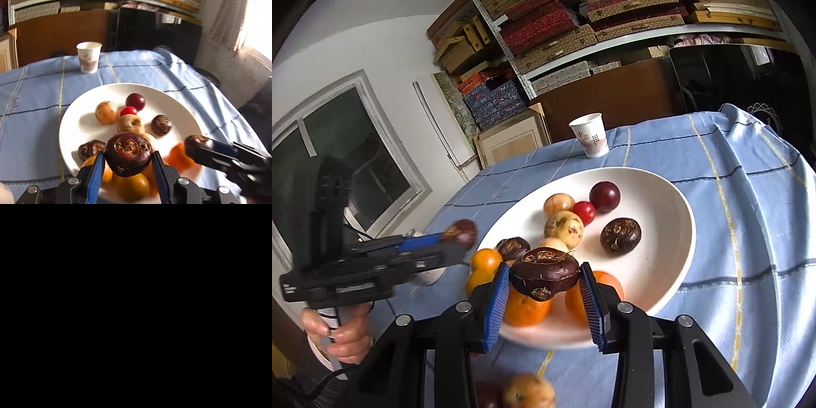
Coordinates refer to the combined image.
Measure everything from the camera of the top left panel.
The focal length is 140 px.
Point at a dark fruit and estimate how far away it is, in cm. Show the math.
Position in the image: (129, 157)
Edge pixels: (108, 165), (148, 141)
Size in the image = √((148 − 108)² + (165 − 141)²) = 47 px
Actual size ≈ 4.0 cm
Depth = focal length × actual size / size in the image = 140 × 4.0 / 47 = 11.9 cm
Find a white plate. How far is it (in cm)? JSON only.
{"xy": [178, 109], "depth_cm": 29.4}
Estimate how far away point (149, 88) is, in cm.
31.7
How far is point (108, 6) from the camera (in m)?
0.911
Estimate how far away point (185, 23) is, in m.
1.062
